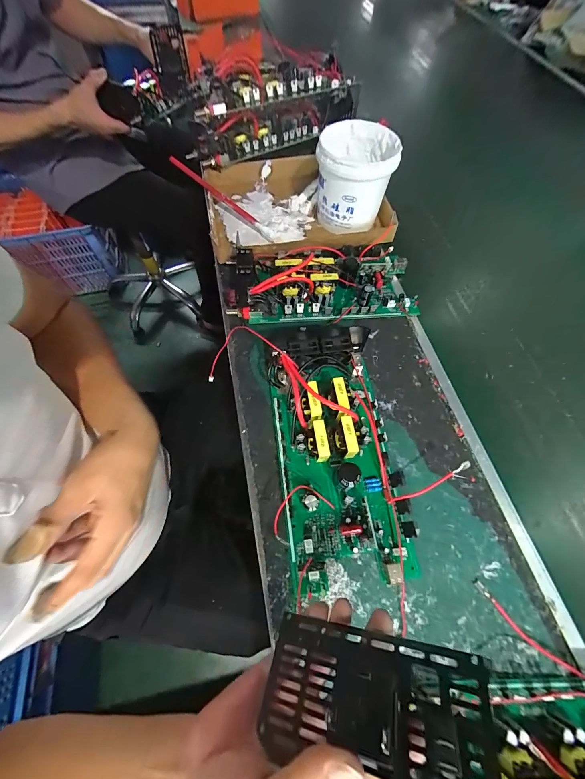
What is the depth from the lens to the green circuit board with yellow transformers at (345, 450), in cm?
33.3
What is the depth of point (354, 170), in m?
0.43
